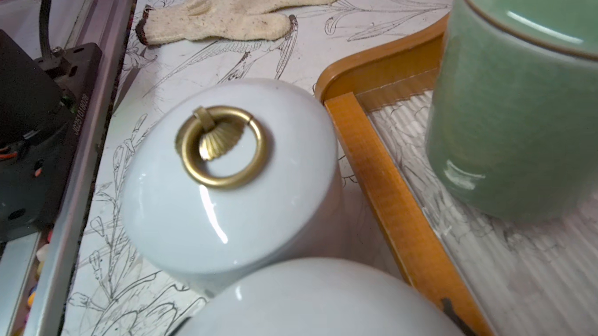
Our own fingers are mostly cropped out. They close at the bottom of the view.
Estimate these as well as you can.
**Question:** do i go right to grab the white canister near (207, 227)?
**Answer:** no

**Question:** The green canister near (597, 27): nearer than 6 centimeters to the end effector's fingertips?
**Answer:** no

